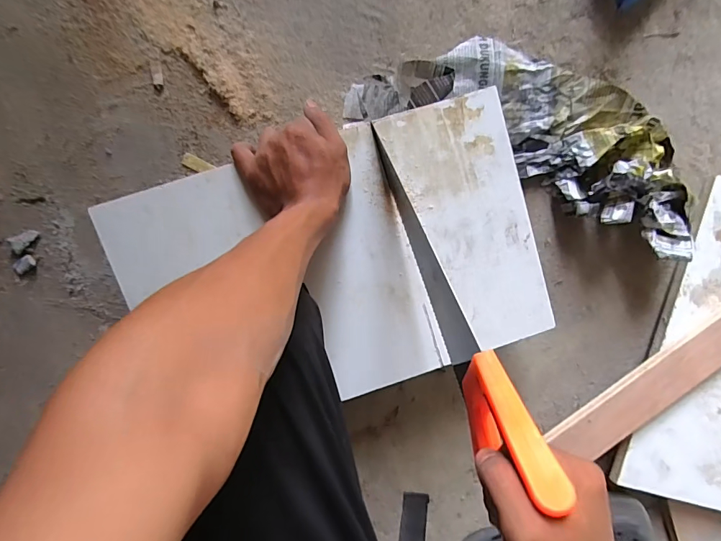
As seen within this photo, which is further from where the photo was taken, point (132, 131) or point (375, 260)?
point (132, 131)

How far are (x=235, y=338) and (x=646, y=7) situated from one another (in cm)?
62.6

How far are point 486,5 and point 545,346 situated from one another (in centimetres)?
44.3

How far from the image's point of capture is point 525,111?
1.697 feet

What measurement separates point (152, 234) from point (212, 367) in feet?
0.92

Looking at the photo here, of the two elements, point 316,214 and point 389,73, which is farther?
point 389,73

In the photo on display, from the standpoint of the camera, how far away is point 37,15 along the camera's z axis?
0.46 metres

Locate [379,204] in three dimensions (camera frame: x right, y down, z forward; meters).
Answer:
(0.020, -0.069, 0.433)

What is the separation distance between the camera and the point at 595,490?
243 mm

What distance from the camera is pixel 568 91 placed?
0.51 meters

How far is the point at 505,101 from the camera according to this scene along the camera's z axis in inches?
20.19

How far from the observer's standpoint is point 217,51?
48.0 cm

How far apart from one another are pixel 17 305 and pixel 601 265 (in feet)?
2.45

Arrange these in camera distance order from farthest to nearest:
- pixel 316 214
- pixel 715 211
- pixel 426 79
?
1. pixel 715 211
2. pixel 426 79
3. pixel 316 214

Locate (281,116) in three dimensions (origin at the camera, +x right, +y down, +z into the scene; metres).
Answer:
(-0.095, -0.185, 0.500)

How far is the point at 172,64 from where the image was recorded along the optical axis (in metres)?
0.48

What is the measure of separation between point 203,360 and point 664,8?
66.5cm

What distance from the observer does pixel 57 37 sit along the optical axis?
468 mm

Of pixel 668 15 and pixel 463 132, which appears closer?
pixel 463 132

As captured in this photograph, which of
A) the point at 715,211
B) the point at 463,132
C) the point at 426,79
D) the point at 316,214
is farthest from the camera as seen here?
the point at 715,211

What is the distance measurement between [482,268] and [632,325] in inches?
11.07

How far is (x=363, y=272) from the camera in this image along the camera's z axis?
443mm

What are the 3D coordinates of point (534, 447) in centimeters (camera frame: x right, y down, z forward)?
(10.2, 10.4, 24.4)
